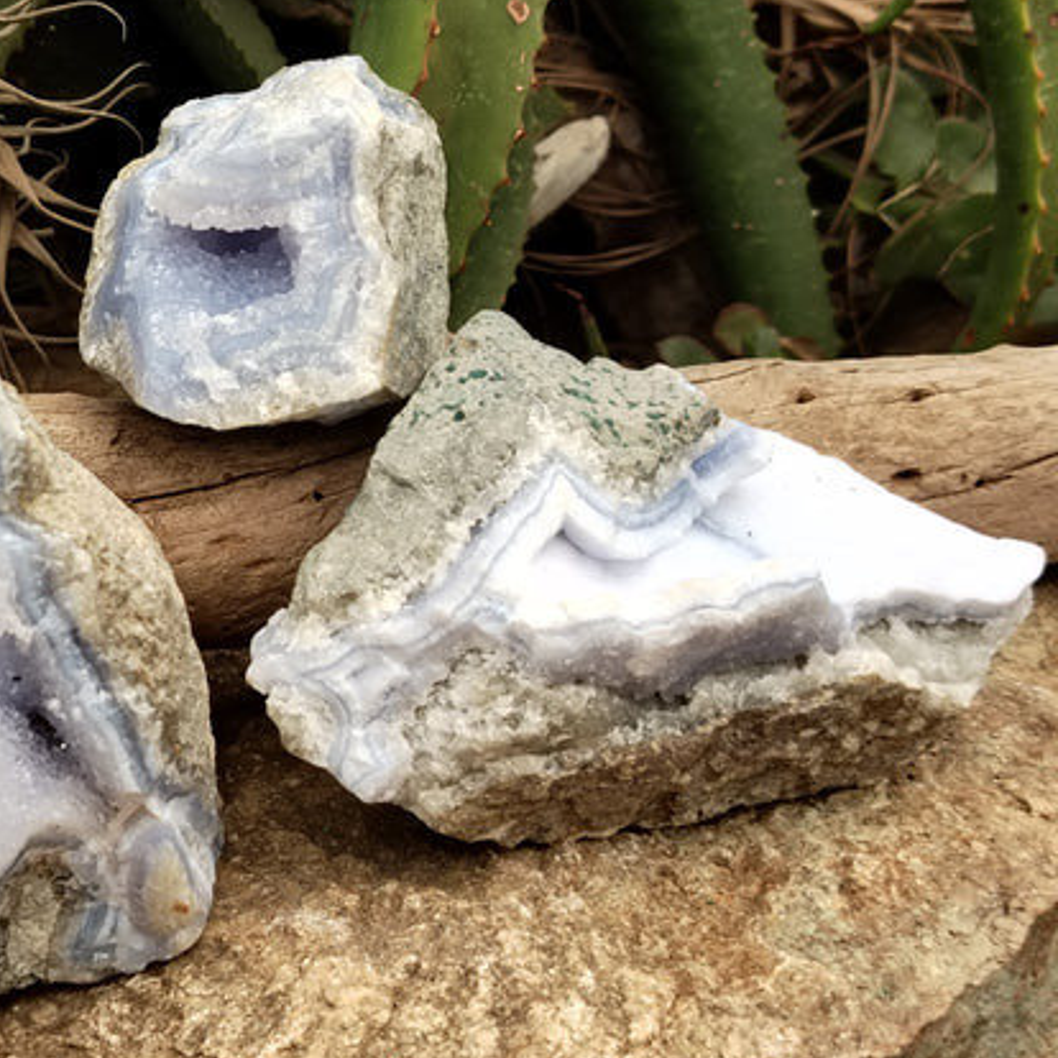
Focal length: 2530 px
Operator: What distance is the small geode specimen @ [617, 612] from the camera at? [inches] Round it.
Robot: roughly 13 in
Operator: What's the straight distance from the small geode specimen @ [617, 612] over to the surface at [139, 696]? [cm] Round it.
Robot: roughly 6 cm
